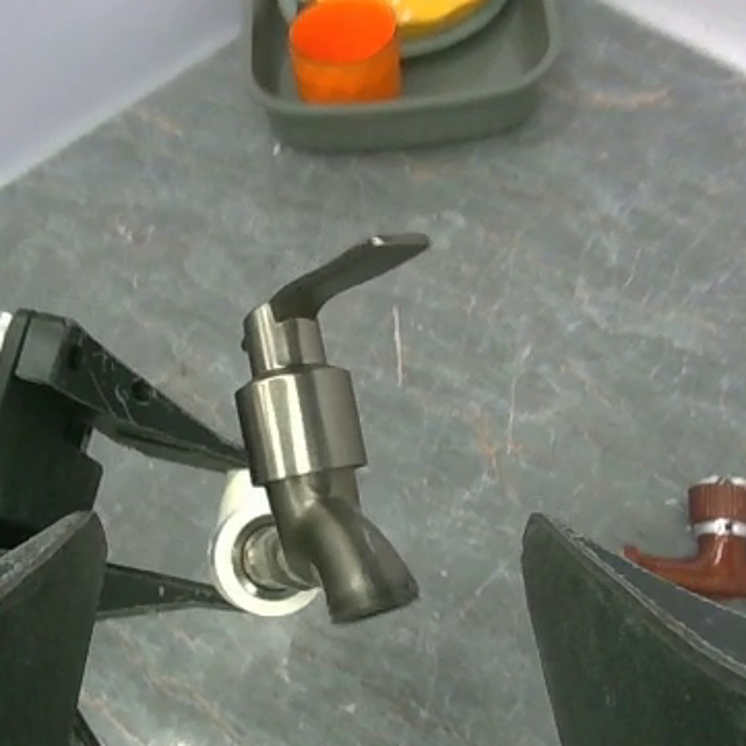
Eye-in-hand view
Question: In this picture, the reddish-brown tap at x=724, y=571 is left of the gripper or right?
Answer: right

Question: how far forward along the approach axis is the reddish-brown tap at x=724, y=571 relative to the finger tips
In cm, please.
Answer: 14.3 cm

Question: How far am I from the dark grey crank-shaped tap at x=296, y=406, measured at the fingertips (cm)?
Answer: 4.6 cm

